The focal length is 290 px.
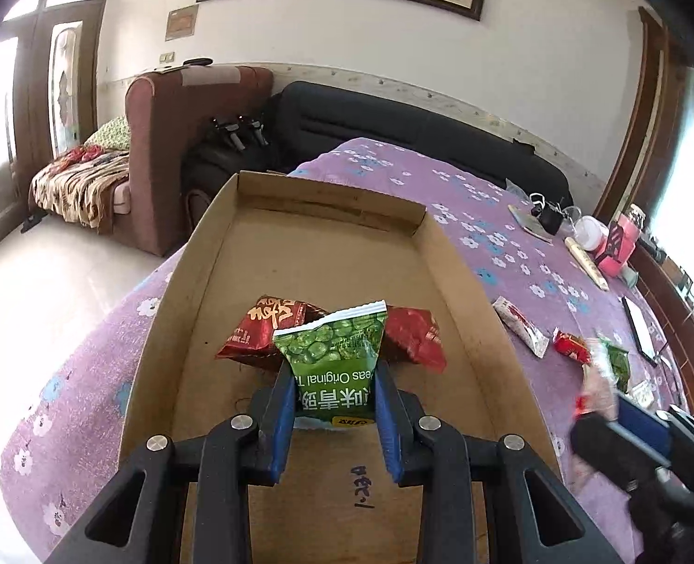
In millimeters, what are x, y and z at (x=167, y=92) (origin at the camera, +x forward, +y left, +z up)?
(757, 680, 747)

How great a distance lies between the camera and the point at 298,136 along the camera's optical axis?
4.570ft

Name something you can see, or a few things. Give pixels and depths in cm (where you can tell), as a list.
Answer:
- cardboard tray (337, 215): 28.7 cm
- red armchair (188, 126): 96.2 cm
- phone (639, 326)
- green pea snack packet (335, 352): 11.1 cm
- pink bottle (616, 247)

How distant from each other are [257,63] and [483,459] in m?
2.117

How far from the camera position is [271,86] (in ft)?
4.739

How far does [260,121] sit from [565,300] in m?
1.603

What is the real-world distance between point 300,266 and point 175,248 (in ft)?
4.364

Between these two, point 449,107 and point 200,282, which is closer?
point 200,282

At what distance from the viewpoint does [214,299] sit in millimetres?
175

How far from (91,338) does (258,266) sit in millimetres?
137

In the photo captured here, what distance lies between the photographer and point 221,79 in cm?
101.1

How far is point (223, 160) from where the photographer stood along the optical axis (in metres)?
1.054

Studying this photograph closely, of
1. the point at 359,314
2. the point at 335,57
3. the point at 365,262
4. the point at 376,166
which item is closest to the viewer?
the point at 359,314

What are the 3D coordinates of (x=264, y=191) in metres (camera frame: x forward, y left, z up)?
(0.260, 0.079, 0.088)

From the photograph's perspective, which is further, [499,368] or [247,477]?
[499,368]

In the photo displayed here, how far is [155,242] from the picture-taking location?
1129 mm

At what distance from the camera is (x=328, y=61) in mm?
1366

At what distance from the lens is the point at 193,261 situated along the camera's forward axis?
15.8 cm
